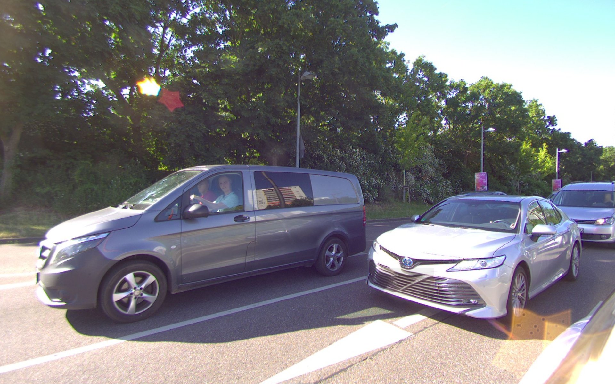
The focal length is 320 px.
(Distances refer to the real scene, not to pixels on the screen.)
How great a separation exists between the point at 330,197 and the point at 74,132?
1423cm

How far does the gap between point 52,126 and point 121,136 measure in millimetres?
2633

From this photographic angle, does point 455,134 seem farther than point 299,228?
Yes

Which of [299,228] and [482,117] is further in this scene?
[482,117]

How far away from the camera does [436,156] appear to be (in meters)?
28.6

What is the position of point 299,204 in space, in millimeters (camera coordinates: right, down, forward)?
(-58, 251, 5144)

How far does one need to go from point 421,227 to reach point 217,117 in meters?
10.5

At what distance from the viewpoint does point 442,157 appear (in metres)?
29.6

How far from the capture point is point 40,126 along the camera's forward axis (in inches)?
523

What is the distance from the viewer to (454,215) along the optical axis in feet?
19.4

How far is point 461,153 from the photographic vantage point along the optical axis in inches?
1259

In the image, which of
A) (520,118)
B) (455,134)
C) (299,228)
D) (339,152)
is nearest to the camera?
(299,228)

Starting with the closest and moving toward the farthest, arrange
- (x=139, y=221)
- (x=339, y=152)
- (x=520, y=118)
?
(x=139, y=221), (x=339, y=152), (x=520, y=118)

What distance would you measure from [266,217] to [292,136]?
10190mm

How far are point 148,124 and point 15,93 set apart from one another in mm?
3701

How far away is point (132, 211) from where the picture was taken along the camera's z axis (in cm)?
387

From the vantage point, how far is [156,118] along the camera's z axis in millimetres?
11624

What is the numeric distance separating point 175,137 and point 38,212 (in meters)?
5.19

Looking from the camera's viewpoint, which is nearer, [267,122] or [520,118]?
[267,122]

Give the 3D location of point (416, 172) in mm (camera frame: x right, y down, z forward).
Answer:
(9394, -1245, 26353)

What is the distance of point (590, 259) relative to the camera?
696 cm

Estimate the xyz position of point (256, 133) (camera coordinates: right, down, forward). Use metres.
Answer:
(-2.09, -2.36, 14.12)

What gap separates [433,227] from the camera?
14.8ft
